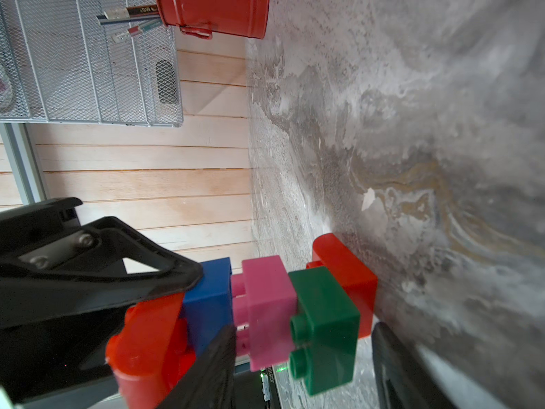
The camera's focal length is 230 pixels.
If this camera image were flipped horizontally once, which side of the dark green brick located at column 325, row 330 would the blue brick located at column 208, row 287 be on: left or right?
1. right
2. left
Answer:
1. right
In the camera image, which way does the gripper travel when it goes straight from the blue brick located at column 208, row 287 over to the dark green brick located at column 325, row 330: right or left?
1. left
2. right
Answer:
2. right
